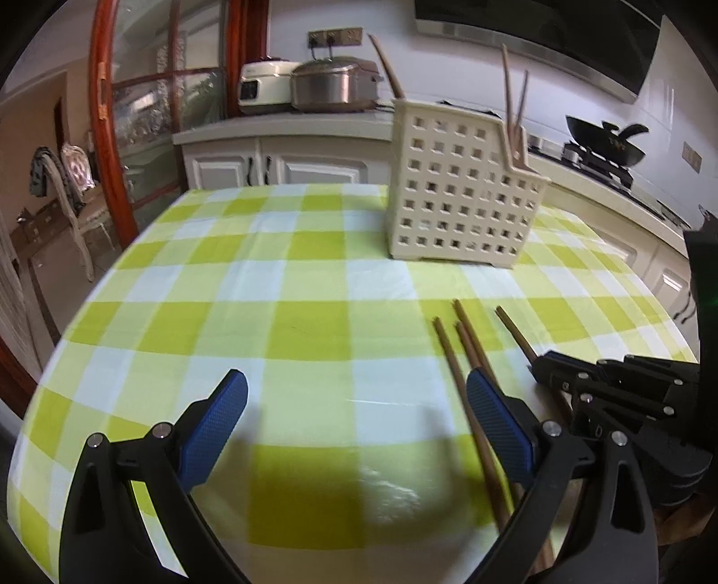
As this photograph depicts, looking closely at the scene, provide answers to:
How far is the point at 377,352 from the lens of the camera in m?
0.181

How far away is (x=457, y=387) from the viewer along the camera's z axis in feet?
0.527

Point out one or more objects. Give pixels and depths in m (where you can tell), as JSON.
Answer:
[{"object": "cream perforated utensil holder", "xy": [458, 189], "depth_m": 0.212}, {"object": "chair", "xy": [72, 202]}, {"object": "wooden glass door", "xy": [148, 135]}, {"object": "black wok", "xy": [606, 139]}, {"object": "checked tablecloth", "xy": [269, 279], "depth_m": 0.235}]

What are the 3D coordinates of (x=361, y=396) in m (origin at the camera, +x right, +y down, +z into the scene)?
(0.002, 0.059, 0.156)

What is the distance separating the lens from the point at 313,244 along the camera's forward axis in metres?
0.281

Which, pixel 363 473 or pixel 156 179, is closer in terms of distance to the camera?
pixel 363 473

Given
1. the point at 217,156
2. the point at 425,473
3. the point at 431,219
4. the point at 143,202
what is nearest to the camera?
the point at 425,473

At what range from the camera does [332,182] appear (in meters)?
0.664

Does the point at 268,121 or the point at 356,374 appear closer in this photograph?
the point at 356,374

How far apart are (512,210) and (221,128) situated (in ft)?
2.609

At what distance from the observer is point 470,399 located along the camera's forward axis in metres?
0.110

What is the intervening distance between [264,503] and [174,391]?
94 mm

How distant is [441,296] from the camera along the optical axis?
0.746ft

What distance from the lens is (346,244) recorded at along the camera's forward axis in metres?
0.284

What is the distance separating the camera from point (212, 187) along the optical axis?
0.808m

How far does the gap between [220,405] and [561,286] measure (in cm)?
32.7

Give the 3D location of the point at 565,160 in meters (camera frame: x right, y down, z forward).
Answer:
(0.512, -0.334, 0.477)

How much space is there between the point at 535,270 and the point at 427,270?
0.140 m
